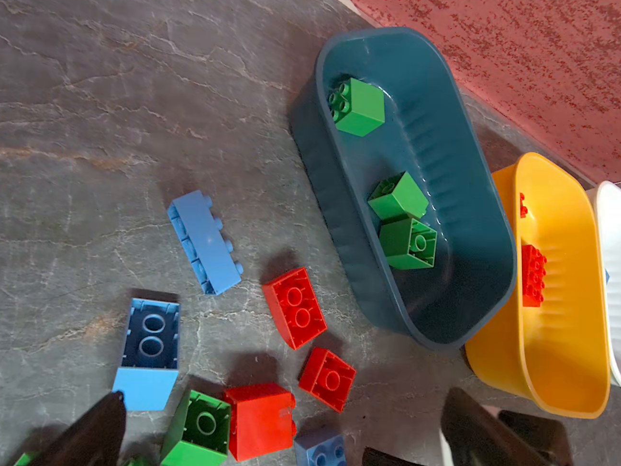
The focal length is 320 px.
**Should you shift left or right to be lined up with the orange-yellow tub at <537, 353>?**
Right!

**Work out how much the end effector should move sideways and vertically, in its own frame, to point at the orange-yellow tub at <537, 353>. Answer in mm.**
Go 313mm to the right and 220mm down.

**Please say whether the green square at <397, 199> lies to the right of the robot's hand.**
yes

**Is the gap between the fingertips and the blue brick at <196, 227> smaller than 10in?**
yes

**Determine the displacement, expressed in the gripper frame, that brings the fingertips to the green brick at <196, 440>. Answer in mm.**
You'd move 52mm to the left, 111mm down and 61mm forward.

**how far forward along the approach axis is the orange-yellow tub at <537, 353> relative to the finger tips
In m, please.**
Around 0.221m forward.

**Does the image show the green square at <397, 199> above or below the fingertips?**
In the image, the green square at <397, 199> is above the fingertips.

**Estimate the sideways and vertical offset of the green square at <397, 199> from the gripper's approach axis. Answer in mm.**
Shift 105mm to the right and 23mm down.

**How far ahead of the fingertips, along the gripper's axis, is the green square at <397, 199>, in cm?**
Approx. 20.5cm.

